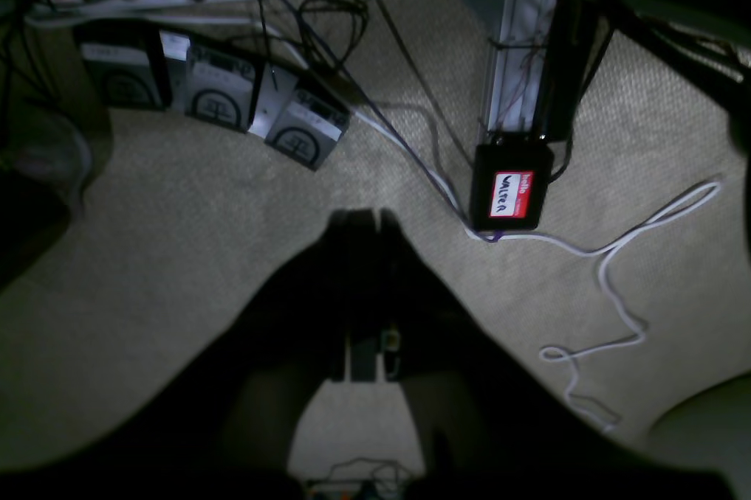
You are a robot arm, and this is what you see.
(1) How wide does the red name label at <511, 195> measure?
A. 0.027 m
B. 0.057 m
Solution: B
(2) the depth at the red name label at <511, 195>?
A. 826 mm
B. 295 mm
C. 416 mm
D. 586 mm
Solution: D
